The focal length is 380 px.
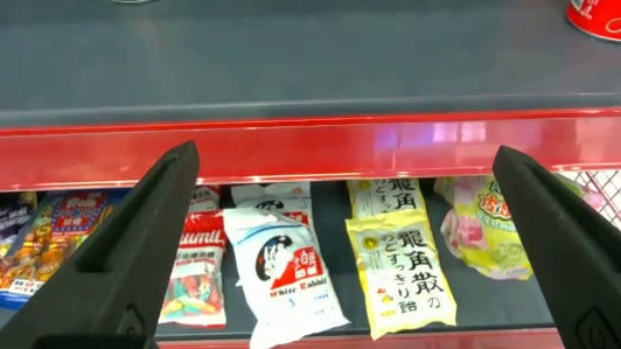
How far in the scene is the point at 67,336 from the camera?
0.207ft

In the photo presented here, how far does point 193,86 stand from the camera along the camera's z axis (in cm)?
23.5

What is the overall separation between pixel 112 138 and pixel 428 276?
18.28 inches

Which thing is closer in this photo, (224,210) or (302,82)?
(302,82)

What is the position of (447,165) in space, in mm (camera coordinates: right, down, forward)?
(82, -5, 228)

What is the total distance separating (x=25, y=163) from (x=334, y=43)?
208 mm

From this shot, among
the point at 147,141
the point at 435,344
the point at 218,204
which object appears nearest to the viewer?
the point at 147,141

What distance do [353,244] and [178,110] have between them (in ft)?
1.400

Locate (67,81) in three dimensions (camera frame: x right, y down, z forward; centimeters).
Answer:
(-15.6, -6.0, 24.8)

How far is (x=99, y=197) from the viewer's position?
64.9cm

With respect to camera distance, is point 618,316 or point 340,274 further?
point 340,274

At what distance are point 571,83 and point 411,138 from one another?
0.329 feet

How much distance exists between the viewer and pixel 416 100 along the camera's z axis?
216 mm

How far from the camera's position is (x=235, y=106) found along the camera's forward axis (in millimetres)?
221

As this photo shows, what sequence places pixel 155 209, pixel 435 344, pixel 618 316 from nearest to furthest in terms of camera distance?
pixel 618 316 → pixel 155 209 → pixel 435 344

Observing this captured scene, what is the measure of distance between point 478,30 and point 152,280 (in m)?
0.267

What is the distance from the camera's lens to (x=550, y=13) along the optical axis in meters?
0.283

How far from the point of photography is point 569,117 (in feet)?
0.710

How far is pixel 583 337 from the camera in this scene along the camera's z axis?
8.2 cm

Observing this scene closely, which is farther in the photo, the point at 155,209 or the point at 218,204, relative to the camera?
the point at 218,204

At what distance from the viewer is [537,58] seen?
23.8 centimetres

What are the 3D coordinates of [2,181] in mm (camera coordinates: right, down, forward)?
(-189, 4, 239)

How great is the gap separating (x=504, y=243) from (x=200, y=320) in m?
0.434
